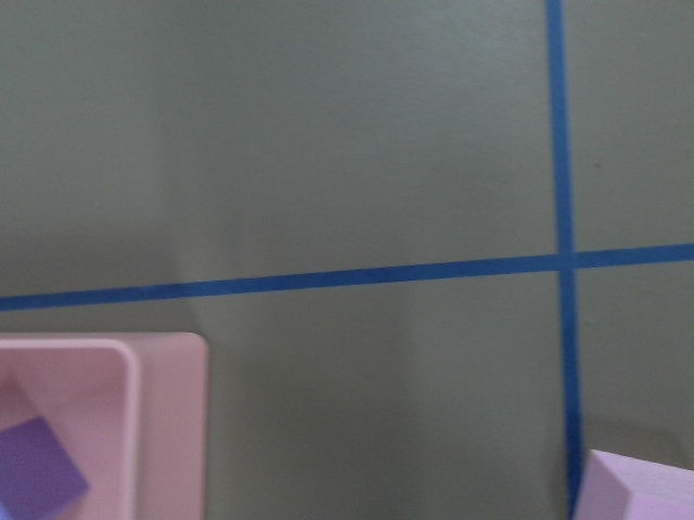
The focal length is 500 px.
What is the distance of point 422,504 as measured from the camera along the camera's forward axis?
29.2 cm

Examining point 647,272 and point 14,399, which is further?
point 14,399

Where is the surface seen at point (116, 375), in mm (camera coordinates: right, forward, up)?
(-141, 305, -72)

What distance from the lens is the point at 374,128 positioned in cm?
29.5

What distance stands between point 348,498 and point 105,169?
0.248m

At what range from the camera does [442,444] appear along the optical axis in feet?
0.955

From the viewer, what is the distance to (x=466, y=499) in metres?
0.290

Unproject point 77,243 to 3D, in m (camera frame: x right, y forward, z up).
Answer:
(-0.167, 0.309, 0.009)

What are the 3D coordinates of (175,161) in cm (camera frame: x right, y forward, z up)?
(-10.5, 30.4, 5.9)

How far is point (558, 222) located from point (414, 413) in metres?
0.138

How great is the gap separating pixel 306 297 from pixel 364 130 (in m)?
0.105

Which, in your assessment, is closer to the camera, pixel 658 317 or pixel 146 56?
pixel 658 317

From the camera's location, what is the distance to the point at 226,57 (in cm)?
30.2

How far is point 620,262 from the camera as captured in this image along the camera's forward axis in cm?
28.3

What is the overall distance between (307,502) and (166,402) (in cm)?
10.9

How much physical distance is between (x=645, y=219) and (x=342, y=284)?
176 millimetres

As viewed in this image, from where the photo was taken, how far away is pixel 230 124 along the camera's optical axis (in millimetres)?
302

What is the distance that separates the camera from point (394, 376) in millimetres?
294

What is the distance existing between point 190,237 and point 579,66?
0.815 feet

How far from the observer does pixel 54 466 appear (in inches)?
11.50

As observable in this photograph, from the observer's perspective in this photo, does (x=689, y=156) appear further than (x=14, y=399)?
No
